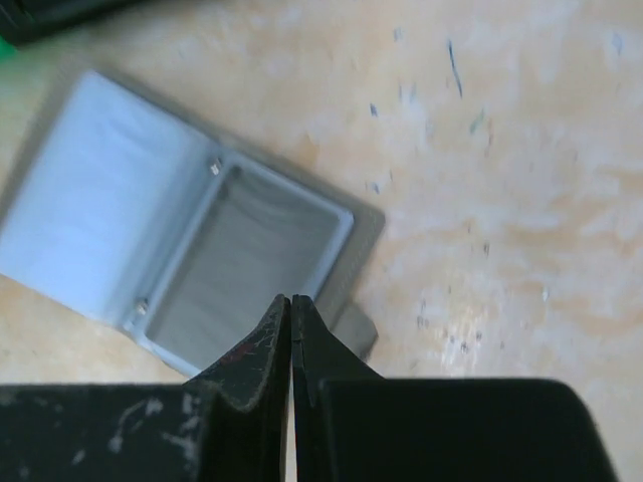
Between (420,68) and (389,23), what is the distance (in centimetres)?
2.5

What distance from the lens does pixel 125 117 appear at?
18.3 centimetres

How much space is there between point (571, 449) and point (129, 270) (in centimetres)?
18.3

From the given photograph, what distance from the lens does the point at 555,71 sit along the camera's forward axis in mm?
187

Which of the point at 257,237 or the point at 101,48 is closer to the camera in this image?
the point at 257,237

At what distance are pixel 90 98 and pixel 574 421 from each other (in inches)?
7.95

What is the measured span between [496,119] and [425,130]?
30mm

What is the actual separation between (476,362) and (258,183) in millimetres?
119

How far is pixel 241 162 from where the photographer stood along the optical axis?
18.7cm

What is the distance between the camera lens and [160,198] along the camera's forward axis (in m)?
0.184

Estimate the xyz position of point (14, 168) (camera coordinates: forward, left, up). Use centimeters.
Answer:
(20.8, 15.2, 3.6)

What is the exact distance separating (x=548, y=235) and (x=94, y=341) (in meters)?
0.208

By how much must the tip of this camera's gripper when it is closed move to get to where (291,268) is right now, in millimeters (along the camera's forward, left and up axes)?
(34, 3, 10)

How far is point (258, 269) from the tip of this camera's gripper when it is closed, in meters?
0.041

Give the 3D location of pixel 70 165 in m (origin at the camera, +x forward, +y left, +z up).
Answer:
(0.181, 0.107, 0.033)

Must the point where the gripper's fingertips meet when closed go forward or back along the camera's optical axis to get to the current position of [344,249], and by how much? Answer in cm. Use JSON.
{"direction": "forward", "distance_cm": 3.8}

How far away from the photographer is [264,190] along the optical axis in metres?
0.188

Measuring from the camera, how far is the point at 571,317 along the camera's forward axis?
18.1cm

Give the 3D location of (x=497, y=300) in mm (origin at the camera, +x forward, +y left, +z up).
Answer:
(184, -74, -25)

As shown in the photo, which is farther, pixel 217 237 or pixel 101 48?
pixel 101 48

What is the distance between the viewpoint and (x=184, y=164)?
18.5 centimetres

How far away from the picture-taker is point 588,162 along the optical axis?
0.602ft

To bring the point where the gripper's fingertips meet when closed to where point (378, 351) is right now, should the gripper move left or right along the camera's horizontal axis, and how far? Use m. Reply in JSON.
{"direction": "right", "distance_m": 0.034}

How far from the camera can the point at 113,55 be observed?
0.676 feet
